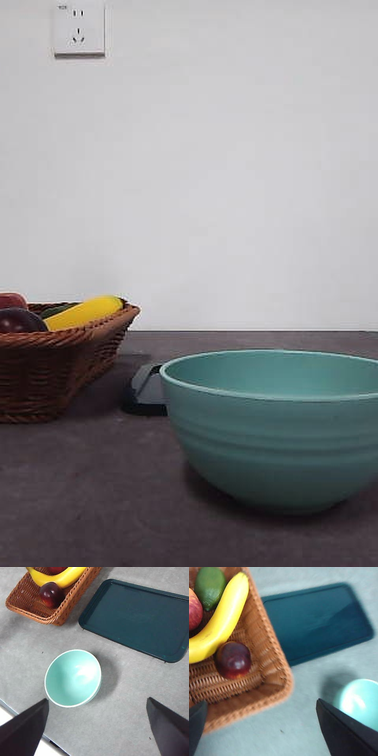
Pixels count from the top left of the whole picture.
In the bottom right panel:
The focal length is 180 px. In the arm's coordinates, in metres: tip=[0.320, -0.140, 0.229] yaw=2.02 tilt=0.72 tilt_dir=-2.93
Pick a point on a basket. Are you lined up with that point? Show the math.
Basket: pixel (267, 681)
Where the gripper would land if it went straight down: (243, 715)
Error right in the image ≈ 0.046 m
Error up in the image ≈ 0.060 m
Image right, in the arm's axes = (cos(yaw), sin(yaw)) = (cos(2.02), sin(2.02)) = (-0.434, 0.901)
Image up, in the arm's axes = (-sin(yaw), cos(yaw)) = (-0.901, -0.434)
Move = error right * image right + error up * image up = 0.046 * (-0.434, 0.901) + 0.060 * (-0.901, -0.434) = (-0.074, 0.015) m
Target = tip + move = (0.320, -0.140) + (-0.074, 0.015) = (0.246, -0.125) m
Distance to move = sqrt((-0.074)^2 + 0.015^2) = 0.076 m
Lined up (within 0.02 m)? 0.076 >= 0.02, so no
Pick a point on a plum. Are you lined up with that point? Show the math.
Plum: pixel (233, 660)
Where the gripper would land if it went straight down: (243, 715)
Error right in the image ≈ -0.019 m
Error up in the image ≈ 0.079 m
Image right, in the arm's axes = (cos(yaw), sin(yaw)) = (cos(2.02), sin(2.02)) = (-0.434, 0.901)
Image up, in the arm's axes = (-sin(yaw), cos(yaw)) = (-0.901, -0.434)
Move = error right * image right + error up * image up = -0.019 * (-0.434, 0.901) + 0.079 * (-0.901, -0.434) = (-0.063, -0.051) m
Target = tip + move = (0.320, -0.140) + (-0.063, -0.051) = (0.257, -0.191) m
Distance to move = sqrt((-0.063)^2 + (-0.051)^2) = 0.081 m
Lined up (within 0.02 m)? 0.081 >= 0.02, so no
